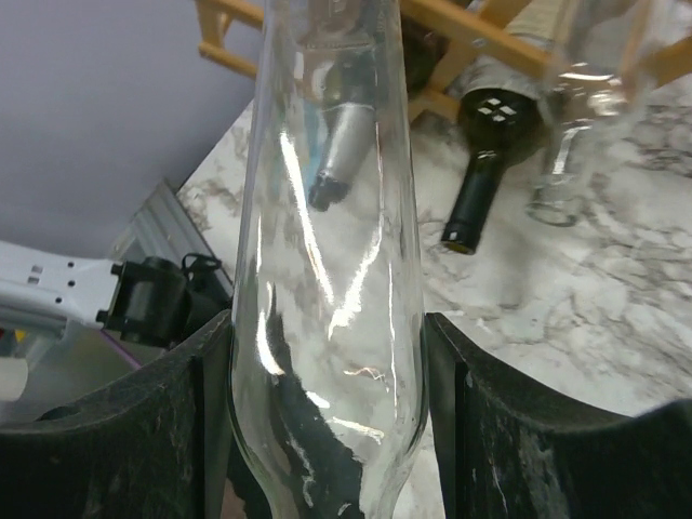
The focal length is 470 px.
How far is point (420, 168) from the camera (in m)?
0.497
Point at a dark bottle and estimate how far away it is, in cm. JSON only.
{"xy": [481, 162], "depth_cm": 35.9}
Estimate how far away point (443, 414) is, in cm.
10.8
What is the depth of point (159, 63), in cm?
63.2
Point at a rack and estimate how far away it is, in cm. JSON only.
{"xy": [476, 32], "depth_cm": 30.5}
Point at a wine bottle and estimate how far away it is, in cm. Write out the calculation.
Position in the image: (330, 270)
Edges: (237, 259), (420, 259)
Span in pixels = 420 − 237 = 183 px
True span ≈ 5.3 cm
Depth = focal length × true span ÷ span in pixels = 470 × 5.3 ÷ 183 = 13.6 cm
